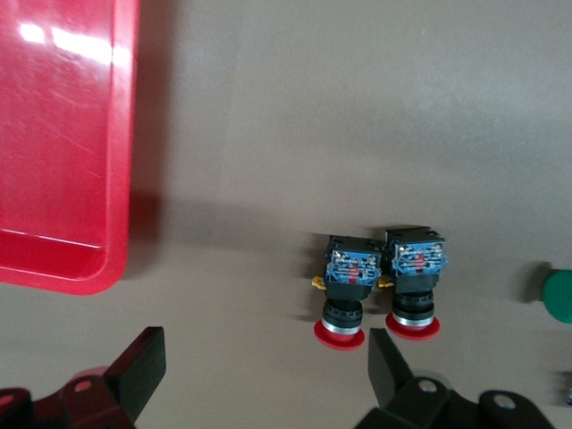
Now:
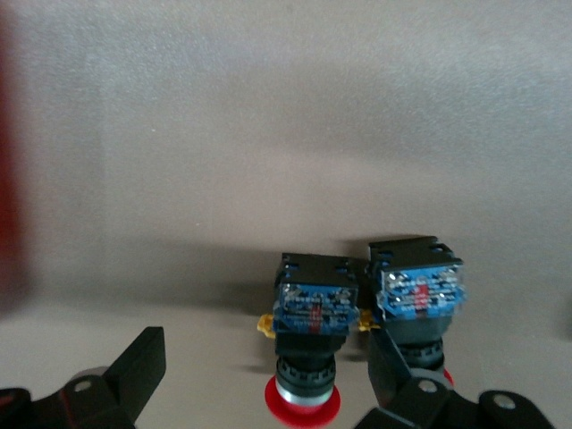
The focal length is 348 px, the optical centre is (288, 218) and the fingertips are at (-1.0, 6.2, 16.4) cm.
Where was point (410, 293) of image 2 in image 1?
[413, 259]
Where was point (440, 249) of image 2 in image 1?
[431, 234]
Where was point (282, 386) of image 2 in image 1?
[327, 321]
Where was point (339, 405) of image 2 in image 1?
[363, 339]
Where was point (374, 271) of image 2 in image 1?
[390, 246]
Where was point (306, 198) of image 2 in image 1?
[347, 198]
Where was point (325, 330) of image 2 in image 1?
[359, 282]
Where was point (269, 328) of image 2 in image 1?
[320, 283]
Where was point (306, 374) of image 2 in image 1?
[345, 312]
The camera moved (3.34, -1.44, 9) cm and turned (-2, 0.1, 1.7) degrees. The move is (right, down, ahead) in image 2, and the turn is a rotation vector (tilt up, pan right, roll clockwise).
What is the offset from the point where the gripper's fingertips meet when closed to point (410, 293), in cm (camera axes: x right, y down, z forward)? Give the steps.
In image 1: (413, 259)
Lens distortion: small
Corrected for the turn = (413, 259) rotated by (2, -0.1, -1.7) degrees = (413, 243)
Disparity in y = 243 − 293 = -50 px
Pixels from centre = 243 − 218 = 25 px
Depth = (focal length × move down − pixels from centre × move ahead) ÷ disparity = (348 × (-1.44) − 25 × 9) ÷ (-50) = (-501.12 − 225) ÷ (-50) = -726.12 ÷ (-50) = 14.5 cm
Right of the camera = (x − centre x) × depth ÷ focal length = (410 − 288) × 14.5 ÷ 348 = 5.1 cm
Down from the camera = (y − centre y) × depth ÷ focal length = (293 − 218) × 14.5 ÷ 348 = 3.1 cm
From the fingertips = (right, down, depth) − fingertips = (5.1, 3.1, 14.5) − (-1.0, 6.2, 16.4) = (6.1, -3.1, -1.9) cm
Between the fingers? no
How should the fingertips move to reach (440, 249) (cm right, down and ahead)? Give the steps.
In image 1: (431, 234)
Lens distortion: small
Corrected for the turn = (431, 234) rotated by (2, -0.1, -1.7) degrees = (430, 218)
Disparity in y = 218 − 249 = -31 px
Pixels from centre = 218 − 218 = 0 px
Depth = (focal length × move down − pixels from centre × move ahead) ÷ disparity = (348 × (-1.44) − 0 × 9) ÷ (-31) = (-501.12 − 0) ÷ (-31) = -501.12 ÷ (-31) = 16.2 cm
Right of the camera = (x − centre x) × depth ÷ focal length = (440 − 288) × 16.2 ÷ 348 = 7.1 cm
Down from the camera = (y − centre y) × depth ÷ focal length = (249 − 218) × 16.2 ÷ 348 = 1.4 cm
From the fingertips = (right, down, depth) − fingertips = (7.1, 1.4, 16.2) − (-1.0, 6.2, 16.4) = (8.1, -4.8, -0.2) cm
Between the fingers? no
